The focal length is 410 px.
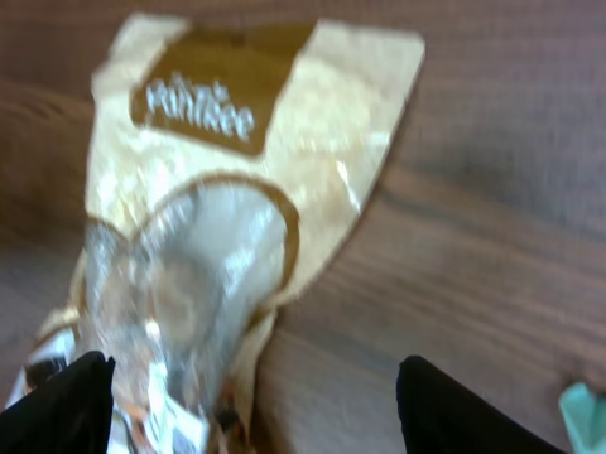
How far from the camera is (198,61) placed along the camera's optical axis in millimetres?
173

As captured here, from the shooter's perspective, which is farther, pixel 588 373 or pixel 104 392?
pixel 588 373

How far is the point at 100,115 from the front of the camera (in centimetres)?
18.3

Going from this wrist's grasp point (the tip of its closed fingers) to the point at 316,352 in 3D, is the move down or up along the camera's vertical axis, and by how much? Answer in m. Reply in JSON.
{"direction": "down", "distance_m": 0.020}

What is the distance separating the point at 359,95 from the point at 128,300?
0.130 m

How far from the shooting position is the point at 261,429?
19.0 cm

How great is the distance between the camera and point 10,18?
0.834 feet

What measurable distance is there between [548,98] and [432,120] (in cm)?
3.7

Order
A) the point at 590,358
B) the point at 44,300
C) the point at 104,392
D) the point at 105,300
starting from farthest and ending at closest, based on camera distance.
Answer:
1. the point at 44,300
2. the point at 105,300
3. the point at 590,358
4. the point at 104,392

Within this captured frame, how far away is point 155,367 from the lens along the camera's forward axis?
0.178 meters

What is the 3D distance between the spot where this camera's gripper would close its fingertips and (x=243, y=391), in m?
0.099

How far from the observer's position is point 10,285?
25.8cm

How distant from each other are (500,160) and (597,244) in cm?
4.0

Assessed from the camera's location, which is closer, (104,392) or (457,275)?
(104,392)

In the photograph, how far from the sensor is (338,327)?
176 millimetres

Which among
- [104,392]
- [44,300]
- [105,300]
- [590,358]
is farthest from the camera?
[44,300]

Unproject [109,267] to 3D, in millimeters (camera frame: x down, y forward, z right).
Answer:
(18, 176, -87)

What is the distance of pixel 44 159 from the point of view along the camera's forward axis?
0.798 feet

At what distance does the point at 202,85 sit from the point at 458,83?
100 mm

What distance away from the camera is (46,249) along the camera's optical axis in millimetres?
244

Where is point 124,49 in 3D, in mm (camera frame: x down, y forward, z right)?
(-94, 208, -95)

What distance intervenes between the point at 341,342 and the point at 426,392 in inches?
3.74

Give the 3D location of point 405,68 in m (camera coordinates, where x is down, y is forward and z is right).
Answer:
(-0.059, 0.155, 0.038)

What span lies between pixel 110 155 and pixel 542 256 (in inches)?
7.00

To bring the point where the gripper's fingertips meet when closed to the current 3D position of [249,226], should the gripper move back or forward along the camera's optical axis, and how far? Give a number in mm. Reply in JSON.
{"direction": "forward", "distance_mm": 68}

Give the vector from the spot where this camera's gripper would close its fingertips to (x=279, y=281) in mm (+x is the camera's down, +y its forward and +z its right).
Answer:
(-14, 61, 0)
